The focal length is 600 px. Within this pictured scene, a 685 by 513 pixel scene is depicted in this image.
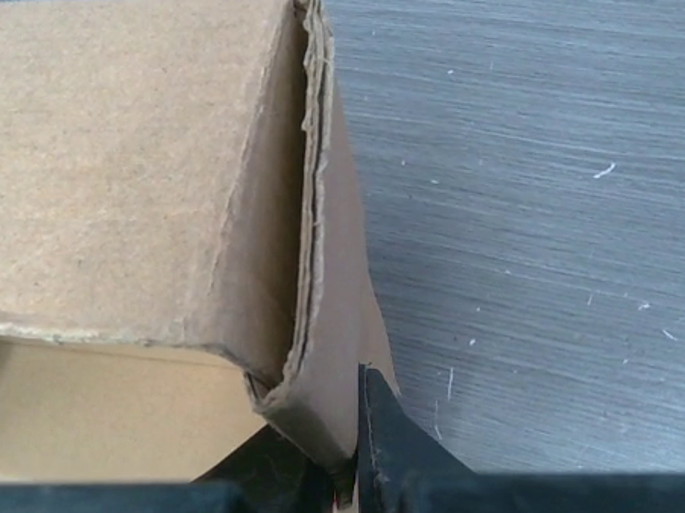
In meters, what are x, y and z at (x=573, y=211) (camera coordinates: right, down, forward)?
(0.120, -0.023, 0.310)

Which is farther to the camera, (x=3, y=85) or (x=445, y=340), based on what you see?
(x=445, y=340)

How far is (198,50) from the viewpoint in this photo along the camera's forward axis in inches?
3.17

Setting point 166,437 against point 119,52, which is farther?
point 166,437

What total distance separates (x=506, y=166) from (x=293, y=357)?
0.907 ft

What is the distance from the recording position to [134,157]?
0.072 meters

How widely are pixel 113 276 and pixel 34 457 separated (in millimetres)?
231

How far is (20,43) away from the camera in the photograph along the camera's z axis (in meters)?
0.088

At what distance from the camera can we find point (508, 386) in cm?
30.3

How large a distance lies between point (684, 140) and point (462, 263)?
0.414 feet

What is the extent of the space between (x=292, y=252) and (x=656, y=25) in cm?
31.5

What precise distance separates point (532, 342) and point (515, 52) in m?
0.159

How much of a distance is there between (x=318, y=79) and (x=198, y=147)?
0.071 feet

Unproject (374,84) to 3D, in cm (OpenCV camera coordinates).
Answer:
(1.9, -10.0, 35.6)

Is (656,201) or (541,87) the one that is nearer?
(656,201)

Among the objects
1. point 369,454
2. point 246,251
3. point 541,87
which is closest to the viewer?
point 246,251

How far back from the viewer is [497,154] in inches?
12.89

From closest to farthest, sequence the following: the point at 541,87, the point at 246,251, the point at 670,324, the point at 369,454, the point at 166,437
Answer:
the point at 246,251 < the point at 369,454 < the point at 166,437 < the point at 670,324 < the point at 541,87

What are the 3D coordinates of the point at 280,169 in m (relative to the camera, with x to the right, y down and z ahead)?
(-0.008, -0.011, 0.078)

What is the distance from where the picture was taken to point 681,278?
0.290 metres

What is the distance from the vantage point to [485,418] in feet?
0.994

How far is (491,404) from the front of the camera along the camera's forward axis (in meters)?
0.303

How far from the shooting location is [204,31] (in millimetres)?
82
